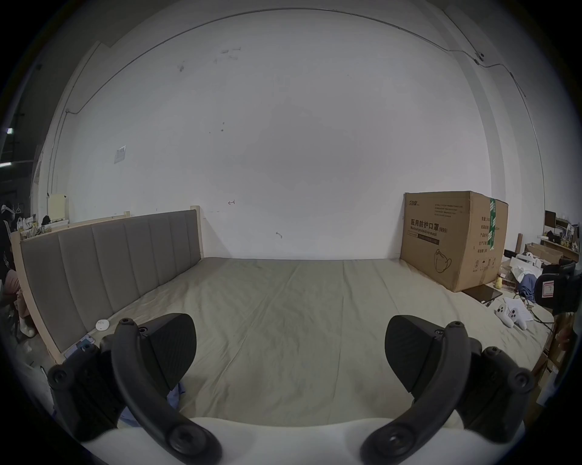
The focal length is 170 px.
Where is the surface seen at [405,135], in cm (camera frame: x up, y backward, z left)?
(73.6, -97.6, -86.0)

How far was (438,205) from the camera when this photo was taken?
73.0 cm

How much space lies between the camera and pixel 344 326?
479 millimetres

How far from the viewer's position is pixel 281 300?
0.65m

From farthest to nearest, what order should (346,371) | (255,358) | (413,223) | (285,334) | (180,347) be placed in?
(413,223) > (285,334) > (255,358) > (346,371) > (180,347)

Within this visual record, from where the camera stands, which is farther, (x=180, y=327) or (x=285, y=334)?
(x=285, y=334)

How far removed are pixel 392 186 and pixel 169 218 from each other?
1446 millimetres

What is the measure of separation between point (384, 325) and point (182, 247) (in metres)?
1.09

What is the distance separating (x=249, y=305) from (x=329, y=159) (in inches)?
38.54

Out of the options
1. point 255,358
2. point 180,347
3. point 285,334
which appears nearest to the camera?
point 180,347

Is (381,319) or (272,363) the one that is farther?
(381,319)

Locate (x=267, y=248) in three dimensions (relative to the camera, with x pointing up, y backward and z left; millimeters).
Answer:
(-105, -1189, 168)

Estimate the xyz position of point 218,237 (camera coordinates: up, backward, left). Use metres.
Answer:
(-0.029, -1.191, 0.531)

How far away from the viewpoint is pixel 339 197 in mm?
1104

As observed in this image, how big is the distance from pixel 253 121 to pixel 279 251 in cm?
94.8

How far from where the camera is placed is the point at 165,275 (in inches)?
29.33

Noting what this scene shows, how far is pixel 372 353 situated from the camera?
0.35m

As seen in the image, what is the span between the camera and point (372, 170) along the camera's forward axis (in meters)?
1.05

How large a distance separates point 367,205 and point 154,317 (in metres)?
1.31

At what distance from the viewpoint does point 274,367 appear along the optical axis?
329mm

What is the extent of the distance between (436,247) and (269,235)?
1.06 meters

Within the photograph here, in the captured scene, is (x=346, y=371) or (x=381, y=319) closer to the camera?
(x=346, y=371)

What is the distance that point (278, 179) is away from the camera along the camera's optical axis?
1104 millimetres
